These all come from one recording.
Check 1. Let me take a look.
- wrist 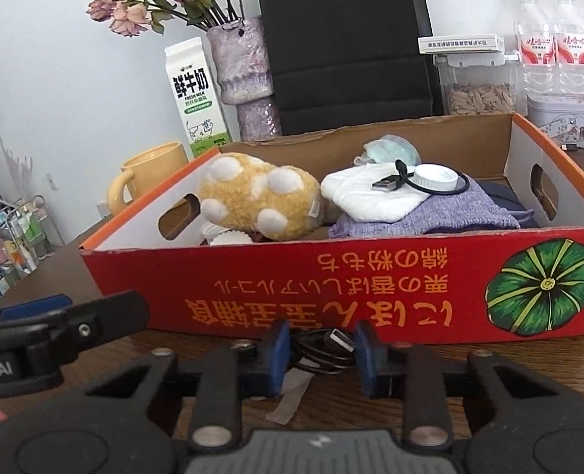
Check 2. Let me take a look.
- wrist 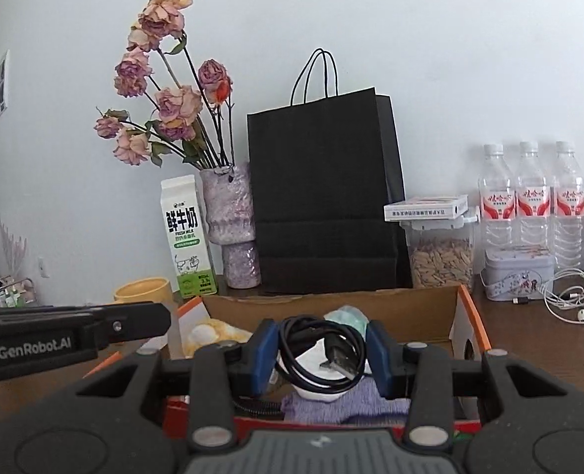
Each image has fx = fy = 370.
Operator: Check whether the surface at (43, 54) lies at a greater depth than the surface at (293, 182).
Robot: Yes.
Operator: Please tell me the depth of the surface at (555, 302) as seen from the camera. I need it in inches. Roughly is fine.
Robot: Along the camera's viewing axis, the surface at (555, 302) is 16 inches out.
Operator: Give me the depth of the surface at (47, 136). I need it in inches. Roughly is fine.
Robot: Looking through the camera, the surface at (47, 136) is about 48 inches away.
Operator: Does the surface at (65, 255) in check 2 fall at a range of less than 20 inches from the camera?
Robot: No.
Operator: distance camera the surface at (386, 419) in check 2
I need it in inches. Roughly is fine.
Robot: The scene depth at the surface at (386, 419) in check 2 is 8 inches.
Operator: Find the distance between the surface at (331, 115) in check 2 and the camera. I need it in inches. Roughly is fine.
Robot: The camera's distance to the surface at (331, 115) in check 2 comes out to 22 inches.
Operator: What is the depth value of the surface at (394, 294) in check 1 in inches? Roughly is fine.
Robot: From the lens, the surface at (394, 294) in check 1 is about 7 inches away.
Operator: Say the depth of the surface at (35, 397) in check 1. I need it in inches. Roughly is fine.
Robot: The camera sees the surface at (35, 397) in check 1 at a depth of 8 inches.
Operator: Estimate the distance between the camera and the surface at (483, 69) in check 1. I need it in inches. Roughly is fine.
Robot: From where the picture was taken, the surface at (483, 69) in check 1 is about 16 inches away.
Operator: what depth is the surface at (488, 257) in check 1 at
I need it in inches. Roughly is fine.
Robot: The picture puts the surface at (488, 257) in check 1 at a depth of 6 inches.
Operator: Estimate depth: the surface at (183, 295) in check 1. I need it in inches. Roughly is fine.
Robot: The surface at (183, 295) in check 1 sits 8 inches from the camera.
